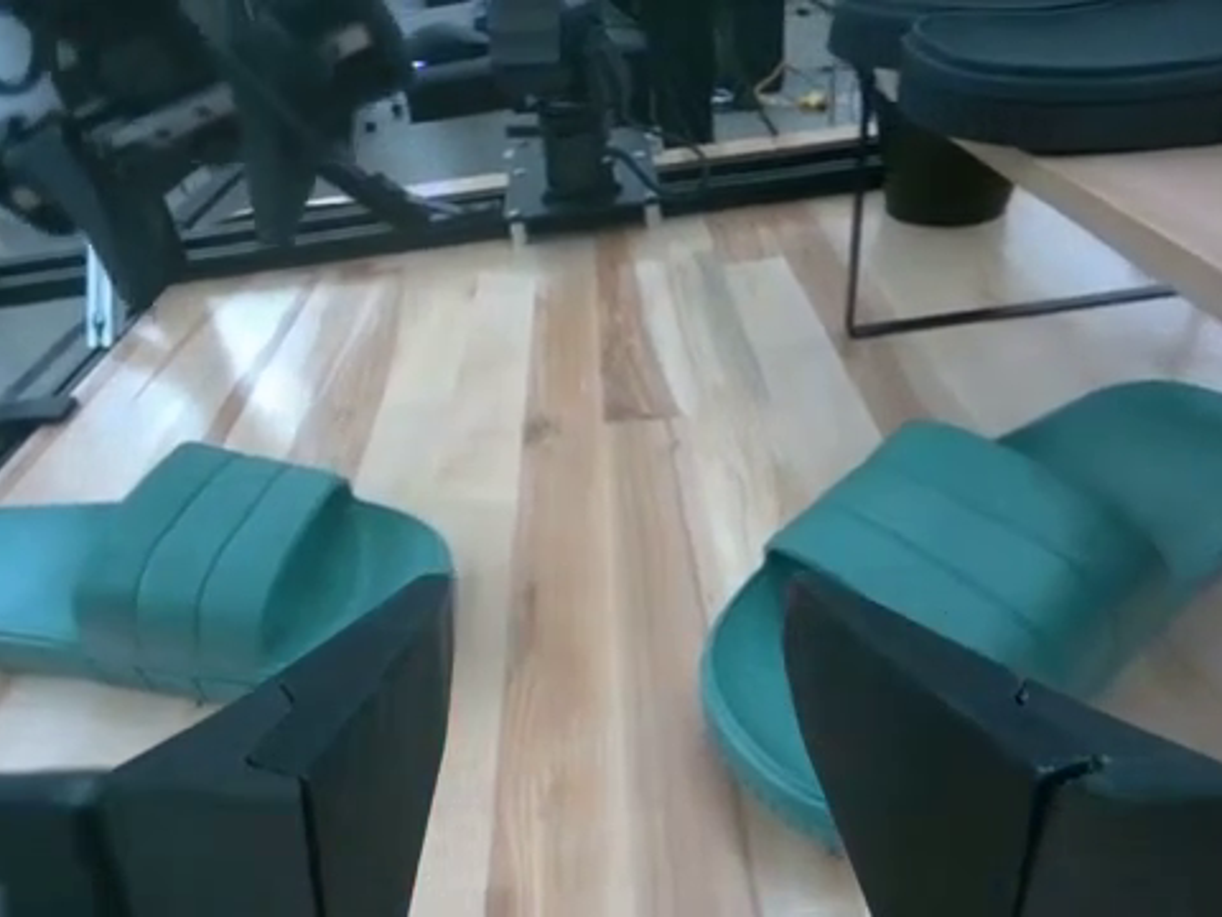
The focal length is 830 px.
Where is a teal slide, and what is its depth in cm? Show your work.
Location: (1039, 538)
Edge pixels: (879, 450), (1088, 694)
Size in the image = sqrt((1088 - 879)^2 + (694 - 450)^2) = 321 px
Actual size ≈ 9.9 cm
Depth = focal length * actual size / size in the image = 830 * 9.9 / 321 = 25.6 cm
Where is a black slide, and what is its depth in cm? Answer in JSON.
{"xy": [1136, 75], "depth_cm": 23.8}
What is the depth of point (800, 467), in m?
0.39
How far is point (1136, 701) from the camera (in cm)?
26.6
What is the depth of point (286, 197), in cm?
31.3
